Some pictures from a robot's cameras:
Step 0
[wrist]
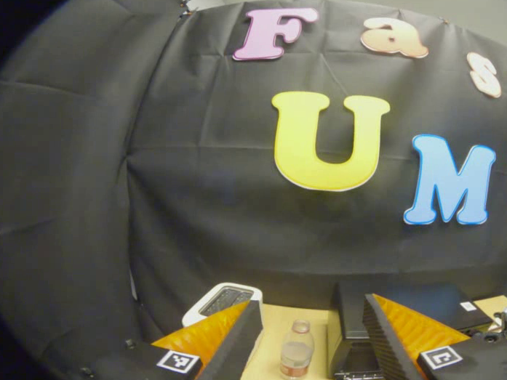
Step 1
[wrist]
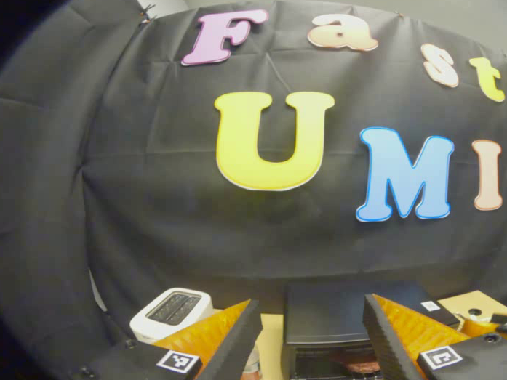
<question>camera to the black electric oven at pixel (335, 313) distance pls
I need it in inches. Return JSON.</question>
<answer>{"estimate_in": 14.8}</answer>
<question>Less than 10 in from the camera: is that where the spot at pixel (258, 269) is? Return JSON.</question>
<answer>{"estimate": false}</answer>
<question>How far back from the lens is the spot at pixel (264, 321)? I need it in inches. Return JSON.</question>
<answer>{"estimate_in": 24.6}</answer>
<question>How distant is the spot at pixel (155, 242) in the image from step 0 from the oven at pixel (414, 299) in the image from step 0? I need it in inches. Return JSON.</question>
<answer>{"estimate_in": 33.1}</answer>
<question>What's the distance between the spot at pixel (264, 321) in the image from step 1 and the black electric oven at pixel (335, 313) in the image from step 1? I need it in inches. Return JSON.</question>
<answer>{"estimate_in": 13.4}</answer>
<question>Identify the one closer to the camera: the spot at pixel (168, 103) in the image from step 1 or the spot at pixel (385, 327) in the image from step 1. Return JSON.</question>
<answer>{"estimate": "spot at pixel (385, 327) in the image from step 1"}</answer>
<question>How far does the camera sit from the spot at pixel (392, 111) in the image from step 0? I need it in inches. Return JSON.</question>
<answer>{"estimate_in": 22.8}</answer>
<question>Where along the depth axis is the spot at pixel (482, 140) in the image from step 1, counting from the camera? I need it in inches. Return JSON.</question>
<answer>{"estimate_in": 21.2}</answer>
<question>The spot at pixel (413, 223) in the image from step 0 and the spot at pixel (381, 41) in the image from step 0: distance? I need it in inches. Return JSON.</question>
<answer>{"estimate_in": 29.0}</answer>
